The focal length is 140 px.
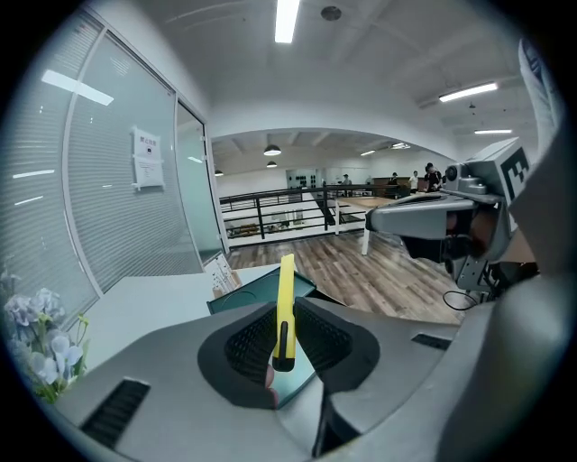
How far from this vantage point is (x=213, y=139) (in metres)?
2.041

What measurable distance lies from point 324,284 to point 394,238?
6.567 ft

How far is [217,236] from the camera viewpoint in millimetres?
2301

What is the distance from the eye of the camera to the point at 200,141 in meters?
1.743

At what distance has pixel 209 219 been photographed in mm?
2028

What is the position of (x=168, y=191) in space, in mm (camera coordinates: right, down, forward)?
(-1147, -381, 1023)

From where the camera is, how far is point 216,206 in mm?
2246

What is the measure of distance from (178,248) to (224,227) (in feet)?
4.466

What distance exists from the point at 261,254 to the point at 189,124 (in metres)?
2.313

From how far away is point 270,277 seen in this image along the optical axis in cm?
38.9

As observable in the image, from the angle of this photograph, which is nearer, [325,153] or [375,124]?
[375,124]

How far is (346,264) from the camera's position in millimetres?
1803

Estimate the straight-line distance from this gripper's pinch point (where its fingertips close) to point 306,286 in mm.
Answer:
249

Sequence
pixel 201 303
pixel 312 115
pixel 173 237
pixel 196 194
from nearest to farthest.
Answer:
1. pixel 201 303
2. pixel 173 237
3. pixel 196 194
4. pixel 312 115

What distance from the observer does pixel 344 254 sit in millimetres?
2094

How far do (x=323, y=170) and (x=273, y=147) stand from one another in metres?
1.867

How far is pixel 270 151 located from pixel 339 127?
204.6cm

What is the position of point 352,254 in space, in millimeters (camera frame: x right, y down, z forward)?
(1018, 373, 2043)

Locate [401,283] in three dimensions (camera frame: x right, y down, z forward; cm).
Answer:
(132.6, 61.2, 126.5)

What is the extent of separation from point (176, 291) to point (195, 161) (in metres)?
1.949

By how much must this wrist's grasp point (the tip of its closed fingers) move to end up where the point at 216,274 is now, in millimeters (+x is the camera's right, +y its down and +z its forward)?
(-231, 81, 276)

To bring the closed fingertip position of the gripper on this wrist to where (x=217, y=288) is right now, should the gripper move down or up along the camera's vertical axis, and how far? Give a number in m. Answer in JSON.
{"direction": "down", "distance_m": 0.121}

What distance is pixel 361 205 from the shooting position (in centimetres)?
182.3

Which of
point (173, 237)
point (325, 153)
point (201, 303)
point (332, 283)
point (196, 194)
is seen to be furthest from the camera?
point (325, 153)

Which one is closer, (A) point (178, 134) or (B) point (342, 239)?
(A) point (178, 134)

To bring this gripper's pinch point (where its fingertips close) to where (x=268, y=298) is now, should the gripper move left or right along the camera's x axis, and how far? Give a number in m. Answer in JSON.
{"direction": "left", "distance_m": 0.057}

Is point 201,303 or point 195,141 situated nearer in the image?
point 201,303
